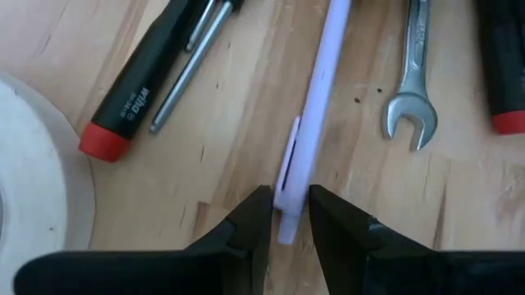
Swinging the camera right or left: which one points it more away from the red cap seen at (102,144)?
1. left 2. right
2

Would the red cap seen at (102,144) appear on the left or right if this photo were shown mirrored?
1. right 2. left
1

